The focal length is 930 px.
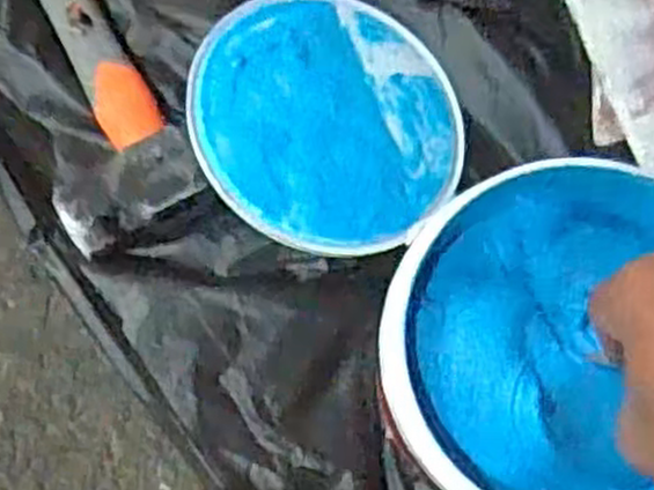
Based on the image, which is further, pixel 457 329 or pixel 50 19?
pixel 50 19

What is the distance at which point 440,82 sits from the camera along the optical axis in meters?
0.501

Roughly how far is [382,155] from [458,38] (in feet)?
0.286

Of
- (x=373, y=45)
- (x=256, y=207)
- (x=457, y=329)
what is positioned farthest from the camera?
(x=373, y=45)

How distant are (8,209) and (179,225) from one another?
88 mm

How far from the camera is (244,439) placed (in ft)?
1.446

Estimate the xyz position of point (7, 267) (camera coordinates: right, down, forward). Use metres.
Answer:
(-0.163, 0.011, 0.467)

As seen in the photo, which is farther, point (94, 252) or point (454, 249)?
point (94, 252)

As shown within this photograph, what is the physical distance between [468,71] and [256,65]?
4.62 inches

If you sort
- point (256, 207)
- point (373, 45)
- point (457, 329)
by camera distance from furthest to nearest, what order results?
point (373, 45), point (256, 207), point (457, 329)

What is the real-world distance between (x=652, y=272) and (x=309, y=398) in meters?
0.210

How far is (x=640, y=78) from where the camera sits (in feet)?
1.678

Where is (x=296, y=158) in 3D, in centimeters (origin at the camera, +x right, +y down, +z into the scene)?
(-1.5, -4.1, 45.3)

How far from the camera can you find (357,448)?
441 millimetres

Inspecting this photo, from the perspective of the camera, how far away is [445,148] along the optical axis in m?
0.487

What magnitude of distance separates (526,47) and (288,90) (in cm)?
13.5

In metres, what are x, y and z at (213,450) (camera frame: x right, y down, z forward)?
(-0.055, 0.099, 0.439)

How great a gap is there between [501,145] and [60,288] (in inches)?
9.38

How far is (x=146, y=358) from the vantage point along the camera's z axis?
17.69 inches

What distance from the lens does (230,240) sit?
1.553 feet

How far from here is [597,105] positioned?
1.665 ft

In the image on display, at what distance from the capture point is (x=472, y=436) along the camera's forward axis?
35.6cm
